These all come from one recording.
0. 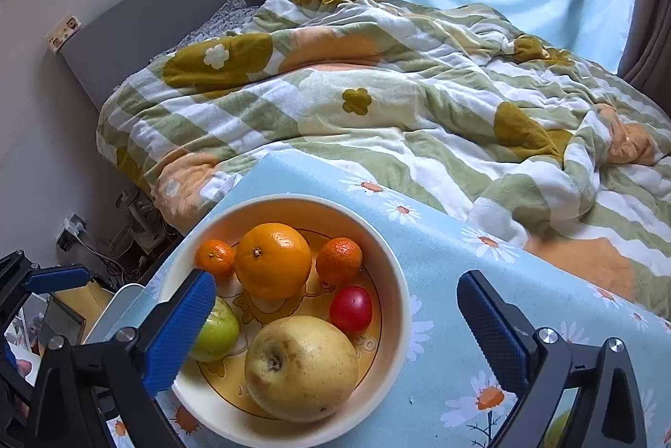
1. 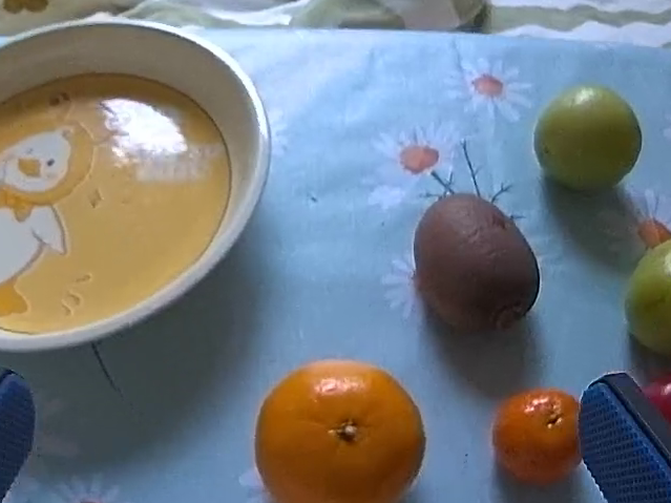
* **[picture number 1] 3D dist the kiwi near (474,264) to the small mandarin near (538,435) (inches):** 2.9
